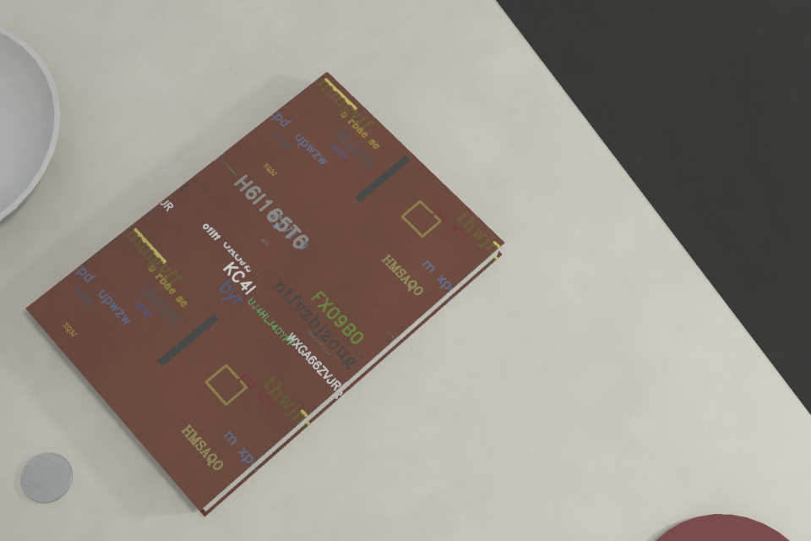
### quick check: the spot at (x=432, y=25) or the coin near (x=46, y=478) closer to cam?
coin near (x=46, y=478)

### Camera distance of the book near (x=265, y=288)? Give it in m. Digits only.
0.588

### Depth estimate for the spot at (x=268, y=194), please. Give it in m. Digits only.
0.607

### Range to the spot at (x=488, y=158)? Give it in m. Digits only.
0.634

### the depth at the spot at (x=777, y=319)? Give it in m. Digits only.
1.128

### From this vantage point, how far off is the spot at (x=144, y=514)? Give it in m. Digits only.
0.563

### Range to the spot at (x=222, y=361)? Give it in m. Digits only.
0.574

